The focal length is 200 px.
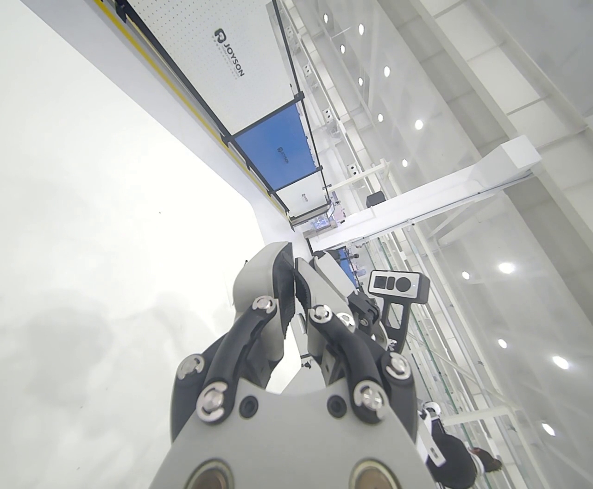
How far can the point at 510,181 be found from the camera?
2.721 m

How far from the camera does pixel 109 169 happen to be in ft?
0.845

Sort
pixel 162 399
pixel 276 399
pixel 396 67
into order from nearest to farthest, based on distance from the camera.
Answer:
pixel 276 399, pixel 162 399, pixel 396 67

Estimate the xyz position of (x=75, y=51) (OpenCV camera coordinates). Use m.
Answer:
(-0.282, -0.260, 0.272)

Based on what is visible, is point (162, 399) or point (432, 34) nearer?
point (162, 399)

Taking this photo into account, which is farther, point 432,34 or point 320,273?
point 432,34

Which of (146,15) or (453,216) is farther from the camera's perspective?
(453,216)

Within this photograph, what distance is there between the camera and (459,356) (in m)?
4.179

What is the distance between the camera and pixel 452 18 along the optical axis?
2975 millimetres

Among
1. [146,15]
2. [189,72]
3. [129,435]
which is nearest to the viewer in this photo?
[129,435]

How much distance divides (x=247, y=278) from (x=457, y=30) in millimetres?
4843

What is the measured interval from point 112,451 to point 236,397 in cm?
21.5

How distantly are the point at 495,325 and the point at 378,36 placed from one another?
558.7 centimetres

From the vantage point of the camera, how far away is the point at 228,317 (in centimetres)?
37.9

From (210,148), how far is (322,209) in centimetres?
198.0

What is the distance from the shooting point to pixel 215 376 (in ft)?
0.214

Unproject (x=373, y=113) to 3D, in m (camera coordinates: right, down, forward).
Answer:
(1.781, -2.991, 4.522)

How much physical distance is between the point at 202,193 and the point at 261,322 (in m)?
0.429

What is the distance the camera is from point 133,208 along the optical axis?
10.74 inches

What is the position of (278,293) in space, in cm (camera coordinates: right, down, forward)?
(-0.7, 2.2, 10.5)

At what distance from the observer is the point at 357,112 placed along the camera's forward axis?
4.811 m

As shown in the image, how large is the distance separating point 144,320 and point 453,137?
173.36 inches

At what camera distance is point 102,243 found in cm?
22.1
